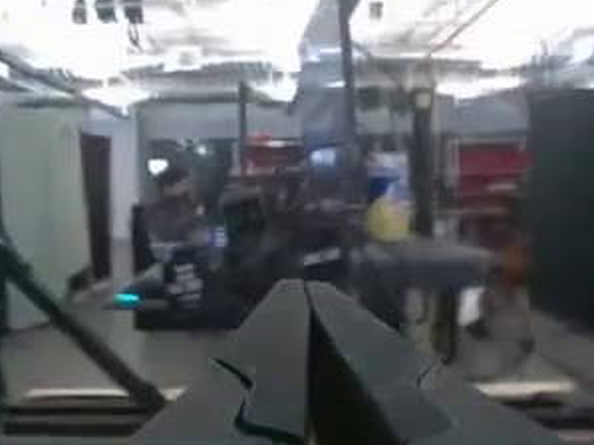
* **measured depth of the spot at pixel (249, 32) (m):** 4.47
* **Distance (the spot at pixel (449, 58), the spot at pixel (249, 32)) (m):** 1.40
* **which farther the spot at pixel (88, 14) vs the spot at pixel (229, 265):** spot at pixel (88, 14)
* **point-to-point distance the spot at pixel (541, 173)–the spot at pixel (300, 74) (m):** 1.77
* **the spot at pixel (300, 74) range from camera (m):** 4.52
